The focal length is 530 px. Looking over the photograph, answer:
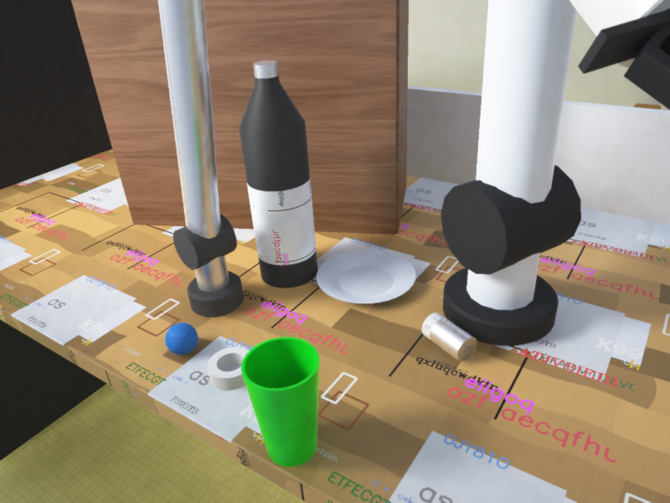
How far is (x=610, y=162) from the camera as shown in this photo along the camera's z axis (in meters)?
0.895

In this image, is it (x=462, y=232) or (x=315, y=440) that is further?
(x=462, y=232)

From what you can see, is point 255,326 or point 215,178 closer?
point 215,178

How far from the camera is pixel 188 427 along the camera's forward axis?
592mm

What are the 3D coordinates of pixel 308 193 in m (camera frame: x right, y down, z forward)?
(-0.037, -0.081, 0.741)

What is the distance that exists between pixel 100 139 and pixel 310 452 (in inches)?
44.30

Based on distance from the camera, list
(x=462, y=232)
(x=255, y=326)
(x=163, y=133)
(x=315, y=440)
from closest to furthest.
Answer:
(x=315, y=440) → (x=462, y=232) → (x=255, y=326) → (x=163, y=133)

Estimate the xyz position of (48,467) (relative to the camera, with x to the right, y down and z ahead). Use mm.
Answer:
(-708, 534, 1319)

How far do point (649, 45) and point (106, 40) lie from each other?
799mm

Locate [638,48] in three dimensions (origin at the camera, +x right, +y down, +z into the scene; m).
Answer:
(0.151, -0.101, 0.266)

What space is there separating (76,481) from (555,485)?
119.1 centimetres

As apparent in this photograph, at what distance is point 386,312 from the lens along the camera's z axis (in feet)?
2.371

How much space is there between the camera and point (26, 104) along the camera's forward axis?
118.9cm

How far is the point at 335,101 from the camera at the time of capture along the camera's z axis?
0.811 metres

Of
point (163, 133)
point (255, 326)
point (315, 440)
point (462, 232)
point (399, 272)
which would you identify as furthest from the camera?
point (163, 133)

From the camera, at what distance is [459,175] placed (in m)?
1.064

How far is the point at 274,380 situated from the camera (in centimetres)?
52.8

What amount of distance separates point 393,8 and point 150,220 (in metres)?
0.565

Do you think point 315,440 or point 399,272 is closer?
point 315,440

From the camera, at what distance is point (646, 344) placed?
25.15 inches

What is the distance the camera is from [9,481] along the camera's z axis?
128.9cm

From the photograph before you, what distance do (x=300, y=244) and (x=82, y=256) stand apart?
0.405 meters

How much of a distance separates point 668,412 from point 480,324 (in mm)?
208
